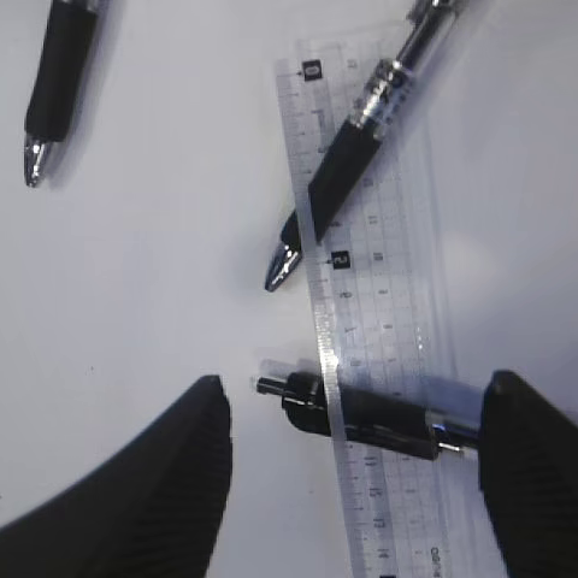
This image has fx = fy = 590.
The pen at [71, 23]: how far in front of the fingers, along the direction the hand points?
8.3 centimetres or so.
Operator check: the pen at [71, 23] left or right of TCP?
Left for the pen at [71, 23].
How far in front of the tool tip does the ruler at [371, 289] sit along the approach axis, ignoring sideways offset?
Approximately 5.2 centimetres.
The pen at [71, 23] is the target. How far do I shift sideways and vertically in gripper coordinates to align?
It's 7.6 centimetres left and 6.6 centimetres up in the gripper's frame.
